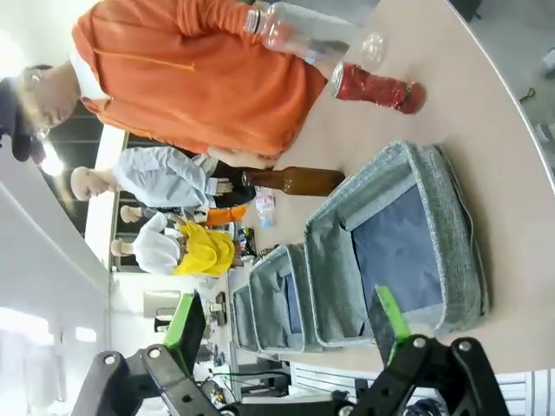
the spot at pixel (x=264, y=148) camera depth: 86 cm
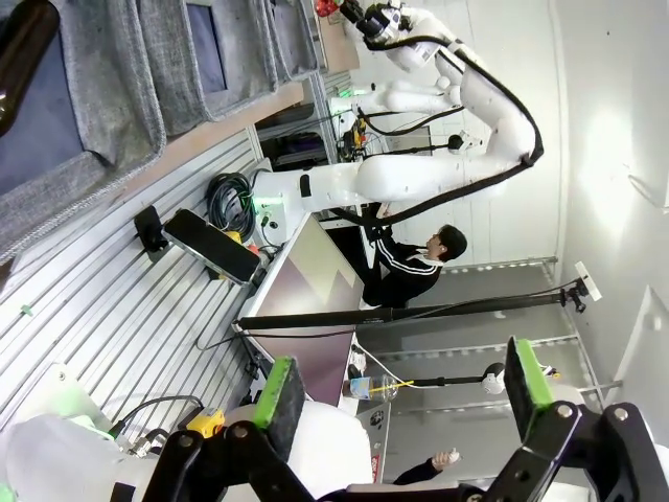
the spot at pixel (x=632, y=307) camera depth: 214 cm
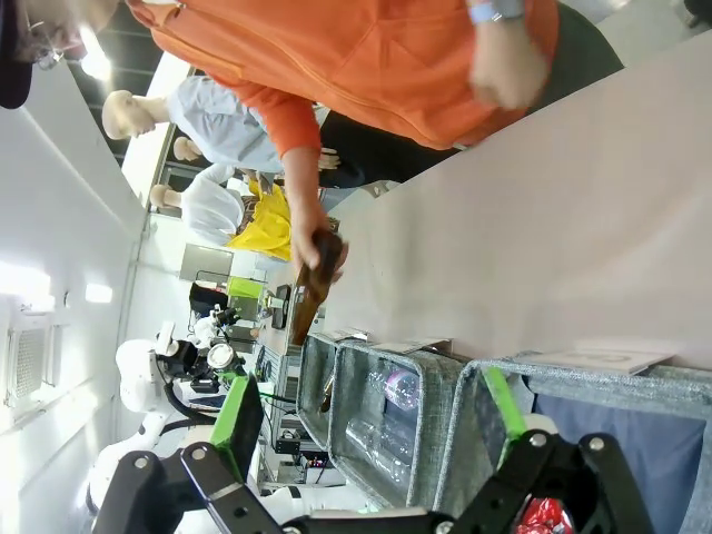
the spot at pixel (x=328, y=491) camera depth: 97 cm
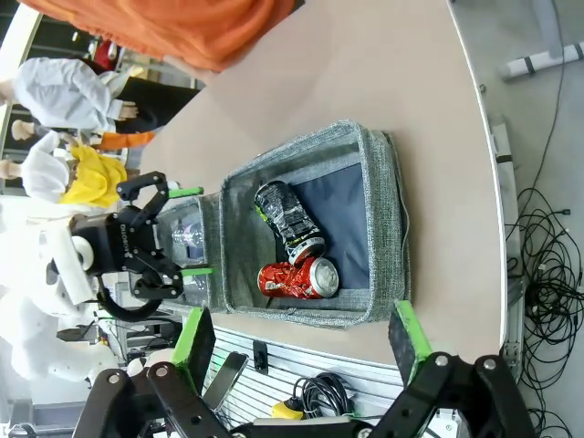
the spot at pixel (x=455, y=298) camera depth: 33 cm
